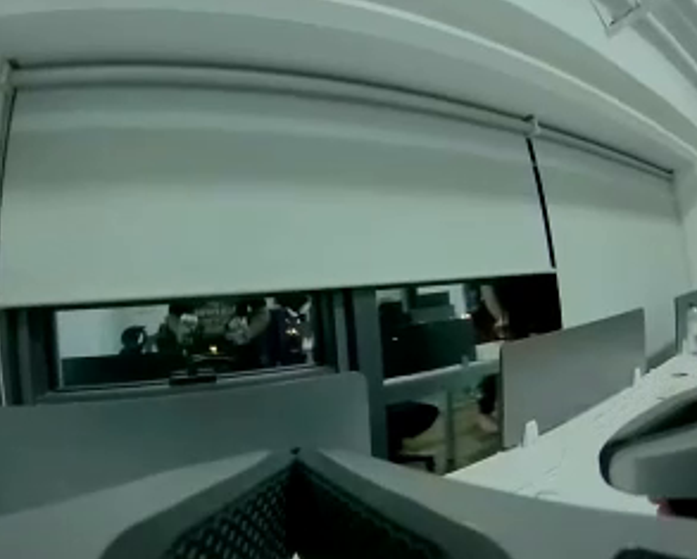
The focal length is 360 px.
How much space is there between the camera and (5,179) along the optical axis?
59.0 cm

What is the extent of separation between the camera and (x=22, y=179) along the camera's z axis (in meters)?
0.609

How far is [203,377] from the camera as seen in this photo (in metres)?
0.834

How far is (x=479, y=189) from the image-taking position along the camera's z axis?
1.193 metres

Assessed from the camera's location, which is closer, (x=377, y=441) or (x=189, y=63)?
(x=189, y=63)

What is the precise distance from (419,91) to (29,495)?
4.502 ft

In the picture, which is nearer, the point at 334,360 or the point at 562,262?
the point at 334,360

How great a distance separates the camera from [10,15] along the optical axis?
1.477ft

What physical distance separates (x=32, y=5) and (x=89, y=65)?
0.205 m

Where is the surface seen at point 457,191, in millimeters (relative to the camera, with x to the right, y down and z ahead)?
(356, -282, 1146)

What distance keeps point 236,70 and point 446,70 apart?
611mm

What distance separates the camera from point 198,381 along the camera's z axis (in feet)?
2.709

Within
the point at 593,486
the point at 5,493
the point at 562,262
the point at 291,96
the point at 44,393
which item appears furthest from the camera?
the point at 562,262

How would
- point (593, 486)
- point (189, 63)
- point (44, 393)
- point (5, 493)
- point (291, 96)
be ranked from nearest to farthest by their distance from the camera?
point (5, 493), point (593, 486), point (44, 393), point (189, 63), point (291, 96)

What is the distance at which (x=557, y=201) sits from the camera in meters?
1.391

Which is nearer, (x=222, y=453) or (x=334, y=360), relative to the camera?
(x=222, y=453)

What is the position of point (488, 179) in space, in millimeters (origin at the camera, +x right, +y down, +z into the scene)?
(494, -344, 1222)

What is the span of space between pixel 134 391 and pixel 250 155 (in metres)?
0.664

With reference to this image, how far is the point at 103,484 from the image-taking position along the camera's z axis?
40.1cm

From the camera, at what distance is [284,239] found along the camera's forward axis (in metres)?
0.872

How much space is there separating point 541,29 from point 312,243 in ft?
3.622

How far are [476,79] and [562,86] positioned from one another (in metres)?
0.431

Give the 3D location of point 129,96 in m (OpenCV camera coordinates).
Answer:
(-0.531, -0.466, 0.737)
